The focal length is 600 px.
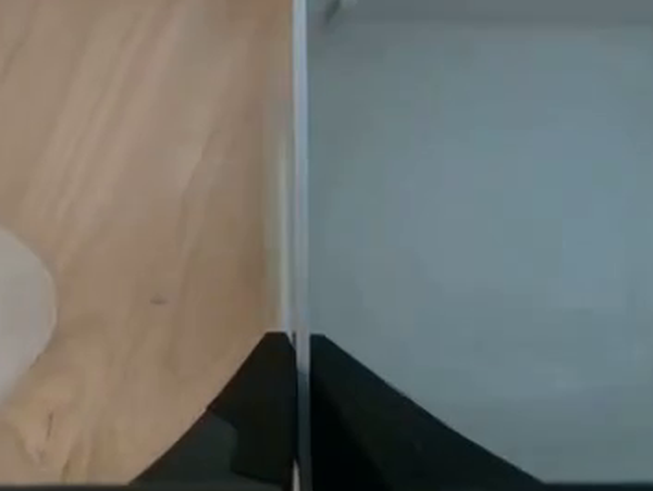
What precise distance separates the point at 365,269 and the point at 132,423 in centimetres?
9.2

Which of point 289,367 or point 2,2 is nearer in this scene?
point 289,367

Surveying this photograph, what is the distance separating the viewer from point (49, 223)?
0.604 feet

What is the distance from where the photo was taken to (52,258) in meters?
0.185

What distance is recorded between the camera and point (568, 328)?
200mm

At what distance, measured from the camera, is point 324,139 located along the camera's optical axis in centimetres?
18.0

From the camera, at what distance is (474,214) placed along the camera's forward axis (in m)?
0.191

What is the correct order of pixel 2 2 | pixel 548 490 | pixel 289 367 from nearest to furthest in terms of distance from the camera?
pixel 548 490 < pixel 289 367 < pixel 2 2

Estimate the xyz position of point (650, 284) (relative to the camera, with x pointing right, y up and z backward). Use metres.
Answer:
(0.101, -0.012, -0.203)

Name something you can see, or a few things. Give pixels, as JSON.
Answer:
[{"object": "side wall", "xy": [296, 201]}]

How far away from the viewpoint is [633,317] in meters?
0.203

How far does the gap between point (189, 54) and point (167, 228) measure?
0.056 meters

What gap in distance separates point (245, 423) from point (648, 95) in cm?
17.8

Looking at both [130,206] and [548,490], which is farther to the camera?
[130,206]

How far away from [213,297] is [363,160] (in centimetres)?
6.4

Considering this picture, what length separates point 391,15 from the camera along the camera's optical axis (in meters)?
0.178

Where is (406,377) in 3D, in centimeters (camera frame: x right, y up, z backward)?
(2.4, -4.1, -19.0)

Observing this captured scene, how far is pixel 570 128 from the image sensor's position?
19.4 centimetres
